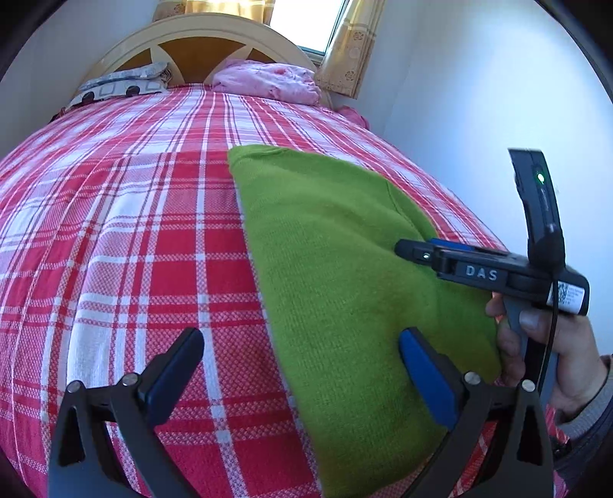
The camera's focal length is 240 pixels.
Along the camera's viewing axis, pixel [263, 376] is 0.124 meters out.
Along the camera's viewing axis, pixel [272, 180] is 0.217 meters out.
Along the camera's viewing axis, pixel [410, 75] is 1.205 meters out.
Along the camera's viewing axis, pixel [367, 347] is 0.114 meters out.
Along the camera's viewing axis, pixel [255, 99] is 0.804 meters out.
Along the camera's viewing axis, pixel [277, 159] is 0.257 meters out.
